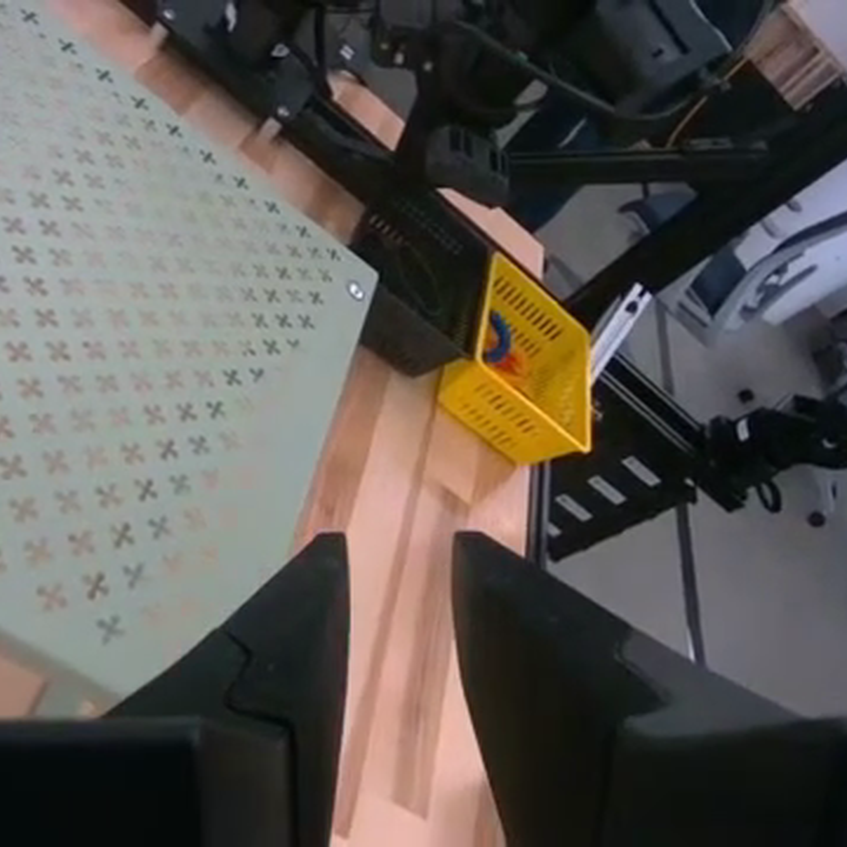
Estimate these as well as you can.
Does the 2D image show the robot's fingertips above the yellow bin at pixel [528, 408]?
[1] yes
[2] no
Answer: [2] no
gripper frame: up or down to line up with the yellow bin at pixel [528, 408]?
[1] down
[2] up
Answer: [1] down
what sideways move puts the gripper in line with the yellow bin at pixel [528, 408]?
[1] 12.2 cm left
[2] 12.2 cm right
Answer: [2] 12.2 cm right
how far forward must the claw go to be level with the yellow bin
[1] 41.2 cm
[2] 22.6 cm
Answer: [1] 41.2 cm
